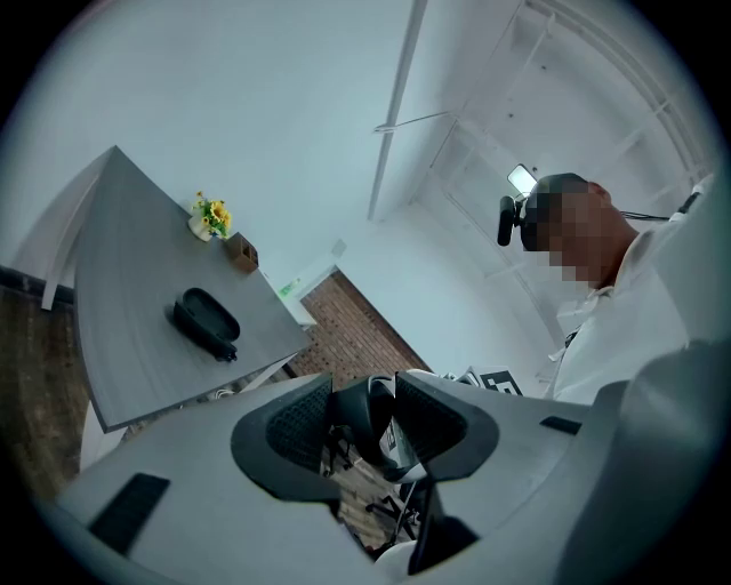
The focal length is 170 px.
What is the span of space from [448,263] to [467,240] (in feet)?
1.54

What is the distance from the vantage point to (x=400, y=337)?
2.31 meters

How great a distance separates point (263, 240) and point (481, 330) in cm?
287.3

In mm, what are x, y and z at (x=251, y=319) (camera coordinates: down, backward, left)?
(107, -601, 433)

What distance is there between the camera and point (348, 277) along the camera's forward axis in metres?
2.21

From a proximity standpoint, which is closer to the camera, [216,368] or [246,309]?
[216,368]

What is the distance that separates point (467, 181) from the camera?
1772 mm

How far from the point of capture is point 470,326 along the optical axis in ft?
7.32

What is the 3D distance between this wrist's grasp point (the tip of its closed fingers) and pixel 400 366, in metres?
2.39

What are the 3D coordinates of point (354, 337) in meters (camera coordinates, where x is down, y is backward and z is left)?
(0.614, -2.264, 0.115)

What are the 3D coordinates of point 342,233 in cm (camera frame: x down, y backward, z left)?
(-70.7, -202.6, 25.6)

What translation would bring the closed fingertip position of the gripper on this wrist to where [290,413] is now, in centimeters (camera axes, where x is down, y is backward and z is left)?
(-0.6, 5.4, 3.6)

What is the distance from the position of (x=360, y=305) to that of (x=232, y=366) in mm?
2054

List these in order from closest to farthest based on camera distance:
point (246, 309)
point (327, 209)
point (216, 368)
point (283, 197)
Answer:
1. point (216, 368)
2. point (246, 309)
3. point (283, 197)
4. point (327, 209)

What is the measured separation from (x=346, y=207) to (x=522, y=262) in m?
2.21

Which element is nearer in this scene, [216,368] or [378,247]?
[216,368]

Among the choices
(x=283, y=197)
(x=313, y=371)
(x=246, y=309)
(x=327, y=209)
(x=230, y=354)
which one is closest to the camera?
(x=230, y=354)

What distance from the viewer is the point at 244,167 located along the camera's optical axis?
0.62 meters

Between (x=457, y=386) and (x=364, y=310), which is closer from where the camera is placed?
(x=457, y=386)

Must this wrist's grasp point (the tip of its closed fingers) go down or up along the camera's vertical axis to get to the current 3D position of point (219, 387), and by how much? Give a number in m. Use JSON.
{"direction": "down", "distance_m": 0.130}

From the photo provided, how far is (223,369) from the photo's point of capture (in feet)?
0.93

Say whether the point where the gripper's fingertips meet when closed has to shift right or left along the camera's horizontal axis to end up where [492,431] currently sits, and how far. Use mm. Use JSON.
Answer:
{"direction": "right", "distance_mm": 32}

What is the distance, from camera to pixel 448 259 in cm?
240.8

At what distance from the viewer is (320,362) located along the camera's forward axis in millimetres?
2153

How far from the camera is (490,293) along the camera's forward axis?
2.38m

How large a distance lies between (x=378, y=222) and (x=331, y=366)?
6.882ft

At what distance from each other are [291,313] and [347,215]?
3.836 ft
